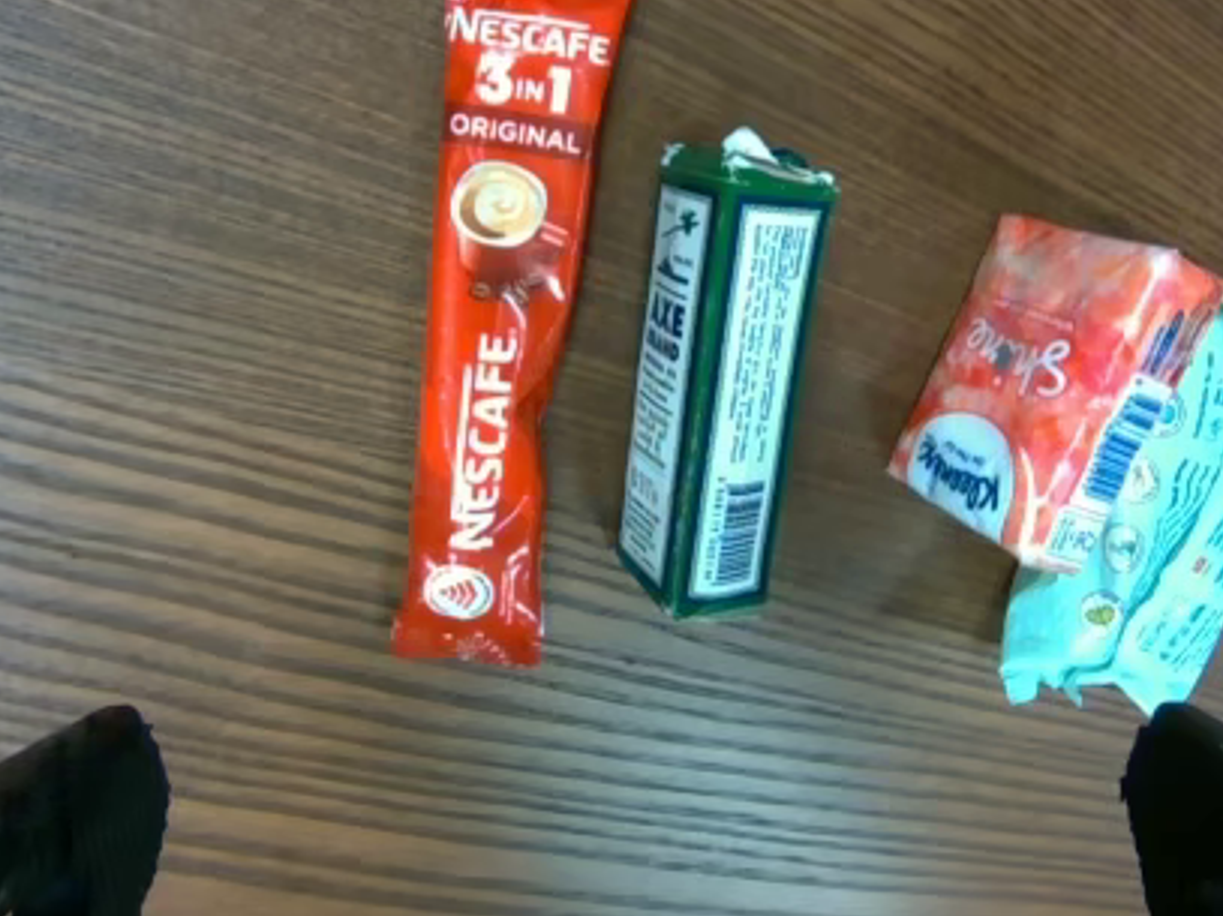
Q1. Sweeping the teal packet located at (x=1119, y=623) closer to the green pack: fingers go on which side of the teal packet located at (x=1119, y=623), right or left, in the camera view?
Options: right | left
A1. right

Q2. If the green pack were pushed straight away from the teal packet located at (x=1119, y=623), which way would it move from the camera's view, left or right?
Options: right | left
A2. left

